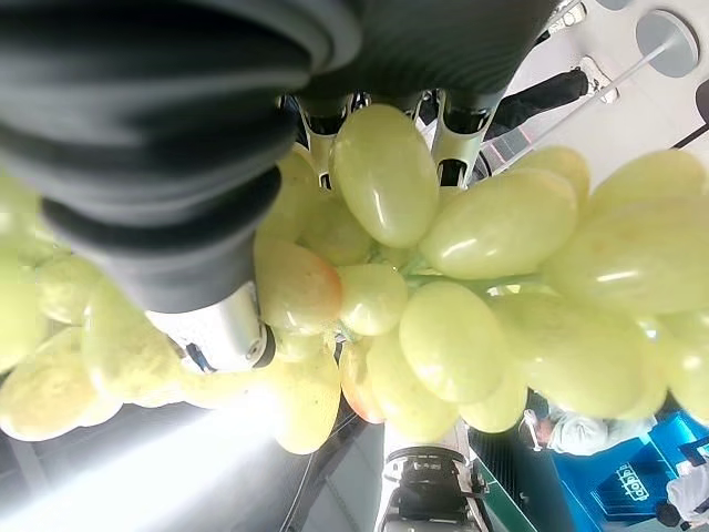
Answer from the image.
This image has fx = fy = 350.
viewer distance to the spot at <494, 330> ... 90 mm
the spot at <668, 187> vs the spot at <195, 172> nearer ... The spot at <195, 172>
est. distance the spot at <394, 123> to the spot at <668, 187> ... 66 mm
